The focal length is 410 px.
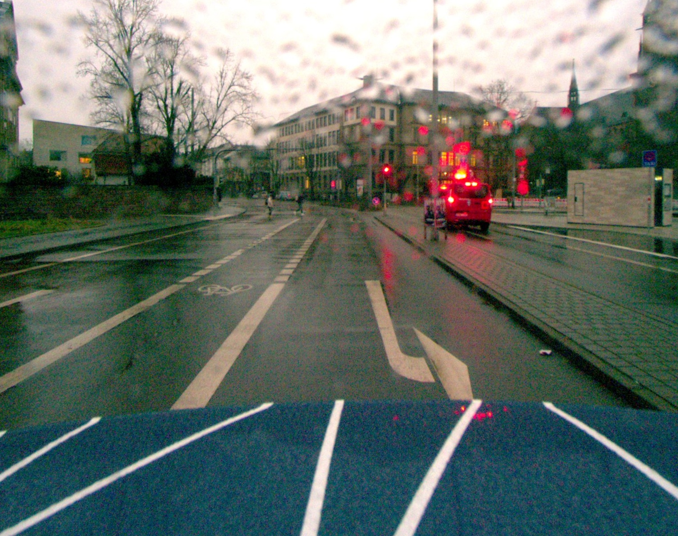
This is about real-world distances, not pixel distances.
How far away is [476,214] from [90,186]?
2470 cm

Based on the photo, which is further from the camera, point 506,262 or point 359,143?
point 359,143

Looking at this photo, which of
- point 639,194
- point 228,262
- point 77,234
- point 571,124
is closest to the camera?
point 228,262

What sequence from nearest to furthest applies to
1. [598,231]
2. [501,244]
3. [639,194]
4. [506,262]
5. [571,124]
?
[506,262], [501,244], [639,194], [598,231], [571,124]

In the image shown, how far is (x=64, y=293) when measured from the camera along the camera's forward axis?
7588mm

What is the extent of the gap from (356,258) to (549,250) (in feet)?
19.2

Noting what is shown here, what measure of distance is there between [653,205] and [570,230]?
399cm

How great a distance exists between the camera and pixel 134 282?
8.45 meters

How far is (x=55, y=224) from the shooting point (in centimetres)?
1908

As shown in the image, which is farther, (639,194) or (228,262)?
(639,194)

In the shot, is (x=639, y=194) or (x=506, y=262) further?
(x=639, y=194)

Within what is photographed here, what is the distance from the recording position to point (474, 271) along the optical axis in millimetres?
8008

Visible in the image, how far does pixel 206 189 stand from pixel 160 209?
25.1ft

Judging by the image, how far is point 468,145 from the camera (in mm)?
67946

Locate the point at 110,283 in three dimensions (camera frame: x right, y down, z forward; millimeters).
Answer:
(-4598, 262, 8416)

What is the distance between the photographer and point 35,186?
24.1m

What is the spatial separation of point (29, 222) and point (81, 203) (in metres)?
6.86

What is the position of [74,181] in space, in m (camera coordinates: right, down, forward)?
(-17.67, -5.84, 26.68)

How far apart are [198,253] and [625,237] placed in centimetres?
1901

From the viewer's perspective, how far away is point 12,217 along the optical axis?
23616 mm

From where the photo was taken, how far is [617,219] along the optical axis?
19246mm

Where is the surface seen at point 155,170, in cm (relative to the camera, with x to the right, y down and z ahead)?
(-1414, -755, 3061)

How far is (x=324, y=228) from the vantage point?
1975 centimetres
